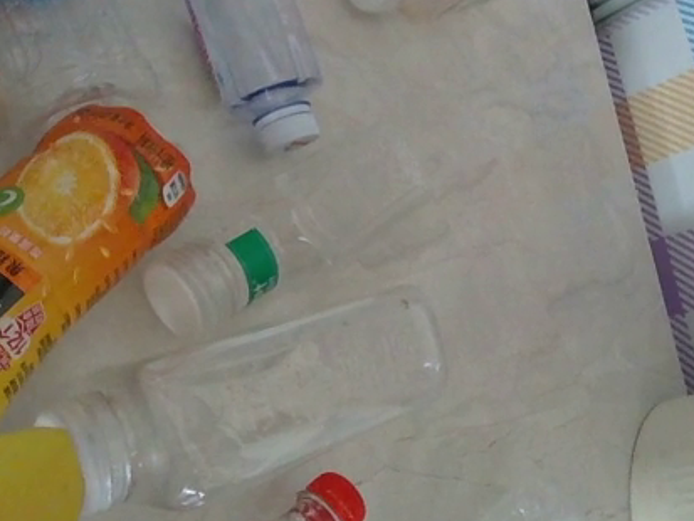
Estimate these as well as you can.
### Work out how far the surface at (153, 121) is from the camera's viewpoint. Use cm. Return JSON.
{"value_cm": 34.5}

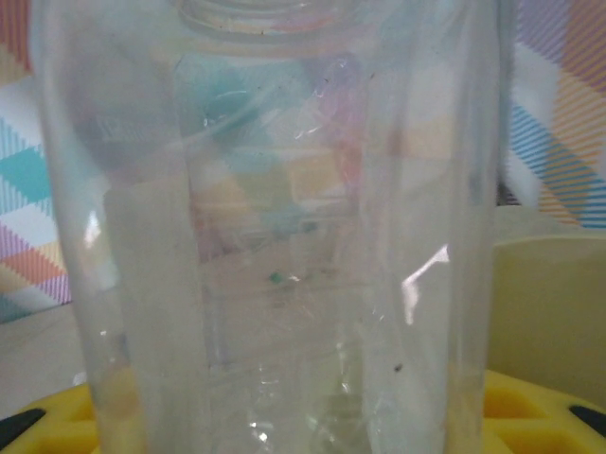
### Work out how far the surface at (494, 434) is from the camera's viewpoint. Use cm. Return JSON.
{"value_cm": 5.5}

